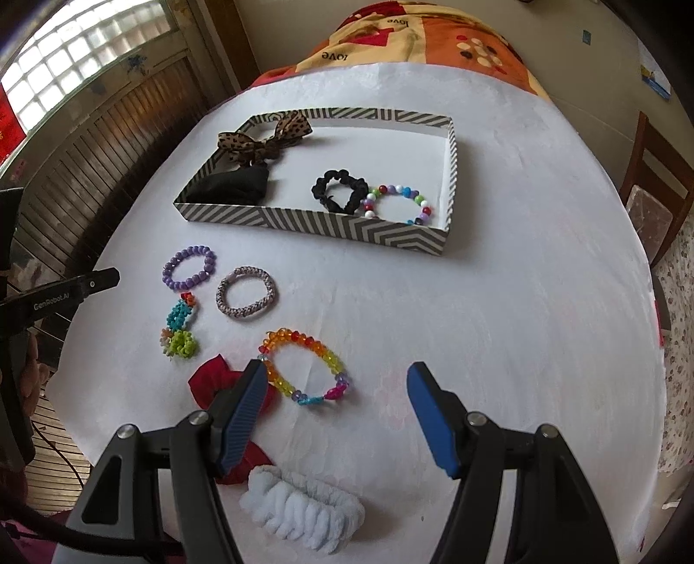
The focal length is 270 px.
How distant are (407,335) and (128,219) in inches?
19.51

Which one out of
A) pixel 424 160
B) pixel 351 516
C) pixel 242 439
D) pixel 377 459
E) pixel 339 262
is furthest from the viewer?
pixel 424 160

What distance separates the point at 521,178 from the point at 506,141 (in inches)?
3.53

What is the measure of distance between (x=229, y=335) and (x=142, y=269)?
7.60 inches

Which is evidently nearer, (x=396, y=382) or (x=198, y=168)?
(x=396, y=382)

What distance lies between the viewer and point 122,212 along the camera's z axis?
17.37 inches

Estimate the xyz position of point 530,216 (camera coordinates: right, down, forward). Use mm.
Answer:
(221, -91, 231)

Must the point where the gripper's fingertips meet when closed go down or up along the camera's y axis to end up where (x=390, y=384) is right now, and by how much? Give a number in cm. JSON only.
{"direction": "down", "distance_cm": 2.9}

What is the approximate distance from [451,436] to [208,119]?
0.666 metres

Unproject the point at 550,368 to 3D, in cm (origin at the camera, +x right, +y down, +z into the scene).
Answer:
(18.2, 6.1, 16.3)

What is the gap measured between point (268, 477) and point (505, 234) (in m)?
0.297

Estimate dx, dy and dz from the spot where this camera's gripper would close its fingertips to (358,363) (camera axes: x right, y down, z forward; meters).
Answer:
(0.016, 0.015, 0.068)

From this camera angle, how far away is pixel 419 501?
0.466 feet

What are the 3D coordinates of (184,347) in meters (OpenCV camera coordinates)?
(-0.142, 0.047, 0.217)

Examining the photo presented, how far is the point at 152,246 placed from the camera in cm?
30.7

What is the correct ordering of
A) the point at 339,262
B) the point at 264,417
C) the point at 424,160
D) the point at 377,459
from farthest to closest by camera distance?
the point at 424,160
the point at 339,262
the point at 264,417
the point at 377,459

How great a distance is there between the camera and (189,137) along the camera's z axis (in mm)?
449

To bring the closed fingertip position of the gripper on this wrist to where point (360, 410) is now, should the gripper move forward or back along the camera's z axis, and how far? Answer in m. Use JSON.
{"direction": "forward", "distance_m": 0.052}

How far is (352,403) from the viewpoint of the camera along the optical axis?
0.185 m

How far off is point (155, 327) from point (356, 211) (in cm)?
25.3

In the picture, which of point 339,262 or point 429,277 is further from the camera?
point 339,262

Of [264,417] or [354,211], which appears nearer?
[264,417]

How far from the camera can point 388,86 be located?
332 millimetres

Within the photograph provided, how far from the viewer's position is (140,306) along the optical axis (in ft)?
0.862

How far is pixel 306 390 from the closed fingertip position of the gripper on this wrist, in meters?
0.077

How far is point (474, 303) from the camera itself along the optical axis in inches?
7.95

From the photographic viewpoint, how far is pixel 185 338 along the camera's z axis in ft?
0.720
